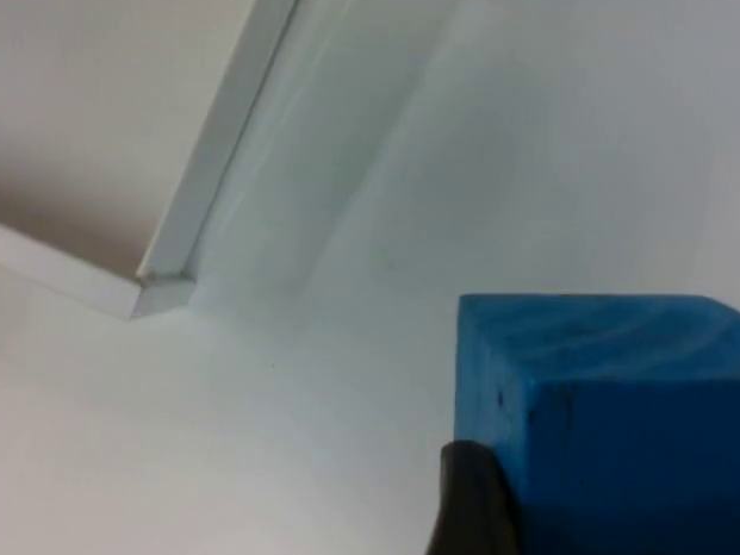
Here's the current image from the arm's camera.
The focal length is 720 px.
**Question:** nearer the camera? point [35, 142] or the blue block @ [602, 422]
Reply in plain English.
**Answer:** Looking at point [35, 142] and the blue block @ [602, 422], the camera sits closer to the blue block @ [602, 422].

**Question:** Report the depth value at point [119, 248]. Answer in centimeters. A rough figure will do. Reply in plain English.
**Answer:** The depth of point [119, 248] is 29 cm.

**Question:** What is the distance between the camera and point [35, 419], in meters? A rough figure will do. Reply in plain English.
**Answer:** From the lens, point [35, 419] is about 0.28 m away.

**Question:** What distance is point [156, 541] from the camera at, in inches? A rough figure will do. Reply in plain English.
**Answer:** In this image, the depth of point [156, 541] is roughly 11 in.

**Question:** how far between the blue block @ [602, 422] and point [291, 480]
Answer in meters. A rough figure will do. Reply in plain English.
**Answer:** The distance from the blue block @ [602, 422] to point [291, 480] is 0.21 m.

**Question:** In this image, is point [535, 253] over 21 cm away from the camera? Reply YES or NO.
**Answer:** YES

